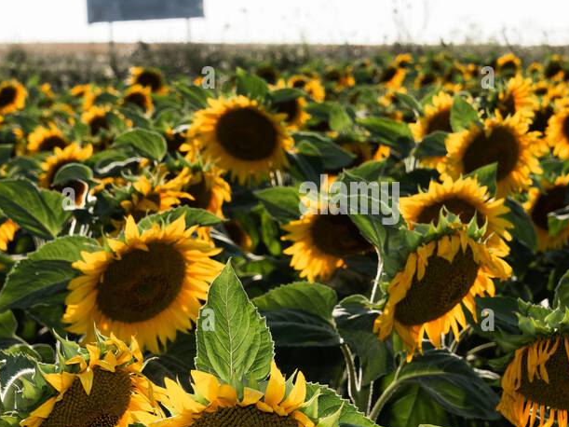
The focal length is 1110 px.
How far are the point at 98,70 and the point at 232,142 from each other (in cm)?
1789

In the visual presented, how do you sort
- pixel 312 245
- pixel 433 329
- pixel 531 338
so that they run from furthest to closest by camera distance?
pixel 312 245
pixel 433 329
pixel 531 338

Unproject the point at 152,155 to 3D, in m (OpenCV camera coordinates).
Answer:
(-0.50, -0.22, 4.23)

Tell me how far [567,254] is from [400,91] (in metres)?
2.15

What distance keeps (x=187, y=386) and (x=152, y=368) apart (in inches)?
4.2

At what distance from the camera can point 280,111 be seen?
5.48 m

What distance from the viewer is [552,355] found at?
2388mm

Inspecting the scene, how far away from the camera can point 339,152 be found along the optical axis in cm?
453

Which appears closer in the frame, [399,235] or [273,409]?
[273,409]

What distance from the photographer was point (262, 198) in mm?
3746

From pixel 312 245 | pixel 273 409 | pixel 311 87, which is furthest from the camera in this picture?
pixel 311 87

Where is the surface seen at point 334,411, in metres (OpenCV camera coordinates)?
(0.07, 0.28, 1.57)

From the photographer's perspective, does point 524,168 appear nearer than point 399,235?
No

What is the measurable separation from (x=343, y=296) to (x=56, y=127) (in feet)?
10.4

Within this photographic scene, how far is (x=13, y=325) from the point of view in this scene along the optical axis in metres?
3.14

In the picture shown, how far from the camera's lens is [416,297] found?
2632 mm

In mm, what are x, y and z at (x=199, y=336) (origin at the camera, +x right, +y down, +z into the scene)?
(-119, 173, 1571)

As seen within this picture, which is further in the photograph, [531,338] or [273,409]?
[531,338]

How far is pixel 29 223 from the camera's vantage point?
135 inches

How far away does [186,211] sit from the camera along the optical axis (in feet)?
9.46

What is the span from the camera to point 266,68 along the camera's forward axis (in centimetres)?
962

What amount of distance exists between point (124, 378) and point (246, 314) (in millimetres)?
404

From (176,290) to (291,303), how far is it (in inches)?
14.7
